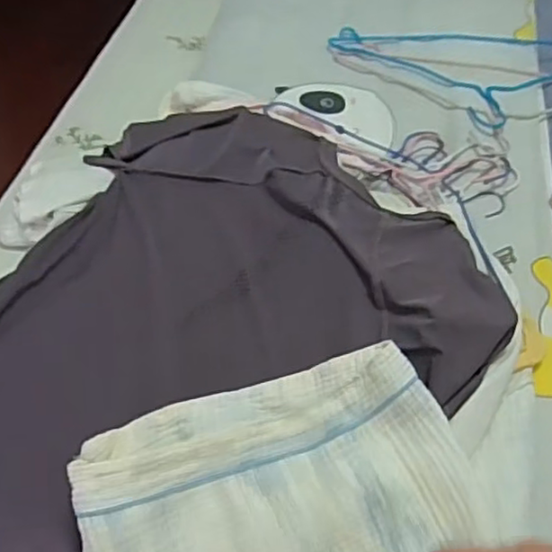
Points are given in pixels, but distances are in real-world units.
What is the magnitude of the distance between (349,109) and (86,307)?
399mm

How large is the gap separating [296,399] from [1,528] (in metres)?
0.245

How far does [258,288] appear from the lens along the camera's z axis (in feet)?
1.900

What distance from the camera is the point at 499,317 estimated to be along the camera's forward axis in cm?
51.3

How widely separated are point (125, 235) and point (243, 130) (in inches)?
7.02

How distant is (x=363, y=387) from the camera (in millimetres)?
470

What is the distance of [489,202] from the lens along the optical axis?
0.692 meters

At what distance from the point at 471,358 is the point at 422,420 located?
7.3cm

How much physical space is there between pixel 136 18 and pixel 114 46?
7.0cm

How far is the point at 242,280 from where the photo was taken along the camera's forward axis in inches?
23.07

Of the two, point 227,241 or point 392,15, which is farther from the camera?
point 392,15

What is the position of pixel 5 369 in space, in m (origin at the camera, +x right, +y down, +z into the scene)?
(-0.244, 0.087, 0.577)

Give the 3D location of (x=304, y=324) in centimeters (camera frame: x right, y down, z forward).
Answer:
(2.5, 4.4, 55.0)

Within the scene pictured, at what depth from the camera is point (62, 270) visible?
624 millimetres

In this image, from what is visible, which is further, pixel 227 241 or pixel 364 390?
pixel 227 241

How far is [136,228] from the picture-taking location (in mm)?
631

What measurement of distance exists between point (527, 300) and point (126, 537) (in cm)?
42.2

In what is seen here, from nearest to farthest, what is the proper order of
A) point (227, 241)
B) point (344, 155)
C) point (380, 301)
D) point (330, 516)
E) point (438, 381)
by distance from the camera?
point (330, 516)
point (438, 381)
point (380, 301)
point (227, 241)
point (344, 155)

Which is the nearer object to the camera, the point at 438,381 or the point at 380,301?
the point at 438,381

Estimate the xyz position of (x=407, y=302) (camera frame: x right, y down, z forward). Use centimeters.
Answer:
(10.9, 2.4, 52.2)

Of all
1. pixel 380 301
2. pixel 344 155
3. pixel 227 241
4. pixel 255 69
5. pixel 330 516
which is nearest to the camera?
pixel 330 516

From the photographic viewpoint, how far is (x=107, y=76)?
0.928m

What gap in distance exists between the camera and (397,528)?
0.427 metres
